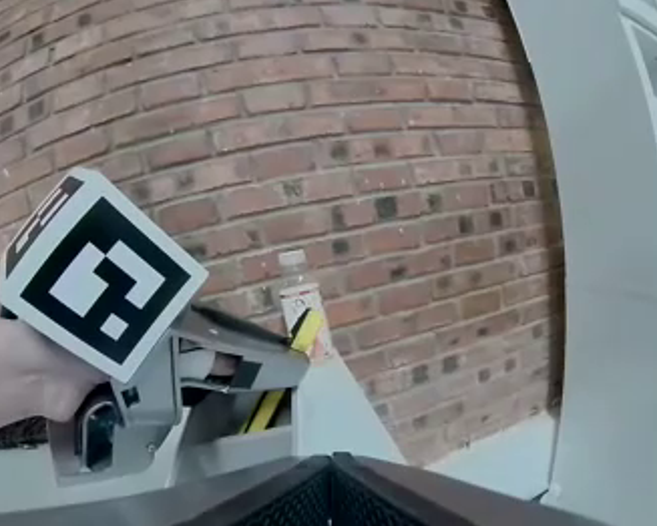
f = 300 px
The point at [234, 336]: more than 93 mm from the lens or not?
=> Yep
From the point at [89, 75], how far is the point at [352, 239]? Roughly is fine.
=> Approximately 591 mm
Estimate the distance between the camera and the point at [89, 75]. Roughly is fine.
=> Approximately 448 mm
From the camera, how far is the point at [565, 179]? Roughly is fine.
=> Approximately 558 mm
Estimate the distance between the camera and the point at [167, 101]. Roughly is fine.
=> Approximately 483 mm
Does the point at [115, 488] appear closer to the camera than the point at [352, 239] in this picture?
=> Yep
How far back from the lens is the point at [334, 35]? Roughly is fine.
=> Approximately 537 mm
How far are the point at [234, 336] and the point at [565, 179] from each other? Roughly is fine.
=> Approximately 722 mm
